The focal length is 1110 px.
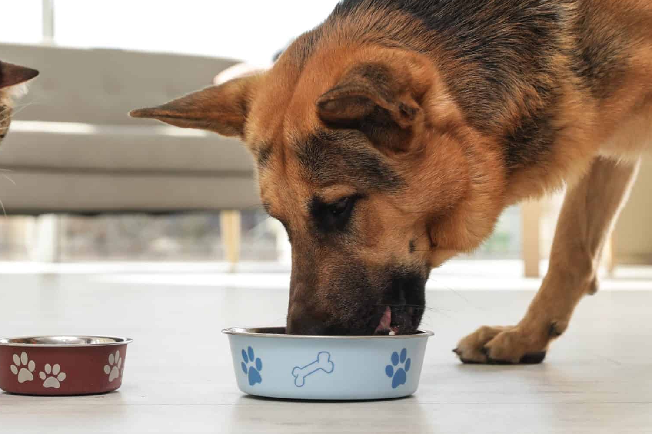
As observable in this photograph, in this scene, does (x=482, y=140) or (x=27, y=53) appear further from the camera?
(x=27, y=53)

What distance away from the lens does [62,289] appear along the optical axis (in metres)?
4.83

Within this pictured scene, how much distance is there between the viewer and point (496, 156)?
180cm

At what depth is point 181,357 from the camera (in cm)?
223

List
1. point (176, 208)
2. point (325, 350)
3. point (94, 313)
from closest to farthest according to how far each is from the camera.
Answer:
point (325, 350), point (94, 313), point (176, 208)

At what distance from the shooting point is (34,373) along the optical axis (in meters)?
1.69

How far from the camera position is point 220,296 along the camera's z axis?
14.2 ft

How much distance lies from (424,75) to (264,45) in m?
7.14

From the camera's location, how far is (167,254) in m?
8.44

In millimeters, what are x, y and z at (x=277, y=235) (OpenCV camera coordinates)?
(-370, 145, 8480)

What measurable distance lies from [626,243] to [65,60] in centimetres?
356

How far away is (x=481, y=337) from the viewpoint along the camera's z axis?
2.23 meters

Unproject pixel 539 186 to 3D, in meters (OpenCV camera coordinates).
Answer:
(0.36, -0.05, 1.91)

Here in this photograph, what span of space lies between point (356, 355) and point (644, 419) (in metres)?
0.39

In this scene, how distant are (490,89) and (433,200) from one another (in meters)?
0.21

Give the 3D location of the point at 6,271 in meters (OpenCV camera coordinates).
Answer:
(-2.03, 0.34, 6.91)

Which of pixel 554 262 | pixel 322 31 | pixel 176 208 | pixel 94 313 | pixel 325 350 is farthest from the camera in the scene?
pixel 176 208

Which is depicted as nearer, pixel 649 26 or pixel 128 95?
pixel 649 26

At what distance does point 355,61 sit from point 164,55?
5.42 meters

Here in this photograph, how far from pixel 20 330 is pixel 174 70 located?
4.32m

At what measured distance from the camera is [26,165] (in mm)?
5921

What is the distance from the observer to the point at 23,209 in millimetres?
5993
